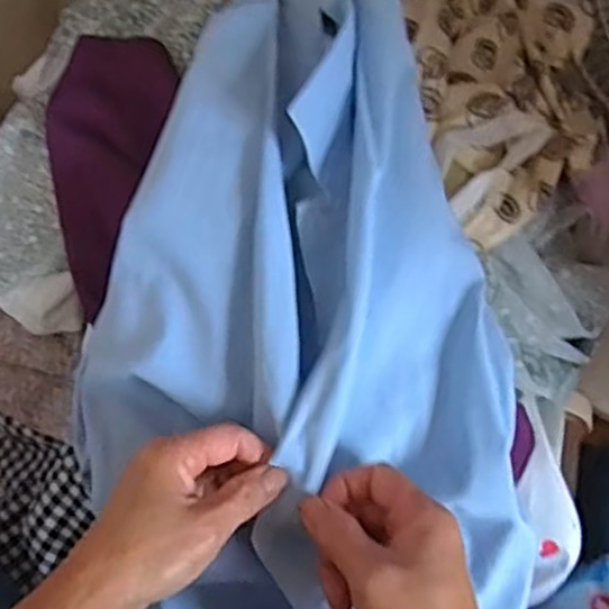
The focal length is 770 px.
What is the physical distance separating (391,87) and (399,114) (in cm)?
1.6

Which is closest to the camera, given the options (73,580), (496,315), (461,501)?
(73,580)

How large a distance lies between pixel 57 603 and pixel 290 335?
18.1 centimetres

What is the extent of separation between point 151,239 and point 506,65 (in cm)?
28.1

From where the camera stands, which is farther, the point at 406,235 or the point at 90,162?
the point at 90,162

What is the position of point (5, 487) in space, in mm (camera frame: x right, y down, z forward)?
(-255, 155, 642)

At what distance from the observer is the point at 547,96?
1.781 ft

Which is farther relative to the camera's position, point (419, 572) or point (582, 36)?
point (582, 36)

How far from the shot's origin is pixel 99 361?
473mm

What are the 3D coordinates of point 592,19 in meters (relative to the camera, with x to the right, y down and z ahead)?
(0.204, -0.202, 0.566)

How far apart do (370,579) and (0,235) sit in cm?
36.5

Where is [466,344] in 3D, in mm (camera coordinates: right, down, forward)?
(95, 24, 461)

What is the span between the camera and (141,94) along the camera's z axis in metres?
0.52

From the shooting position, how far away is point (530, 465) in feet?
1.86

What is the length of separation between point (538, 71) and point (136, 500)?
0.40 metres

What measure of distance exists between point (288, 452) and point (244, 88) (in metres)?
0.22

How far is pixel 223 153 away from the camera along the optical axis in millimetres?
459

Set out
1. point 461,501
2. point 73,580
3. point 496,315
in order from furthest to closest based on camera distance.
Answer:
point 496,315 → point 461,501 → point 73,580

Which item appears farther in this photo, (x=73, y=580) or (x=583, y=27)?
(x=583, y=27)

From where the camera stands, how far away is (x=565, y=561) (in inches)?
23.28

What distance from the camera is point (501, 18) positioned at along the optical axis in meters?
0.55

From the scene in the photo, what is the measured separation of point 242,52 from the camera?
0.47 meters

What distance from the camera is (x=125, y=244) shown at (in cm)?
46.1
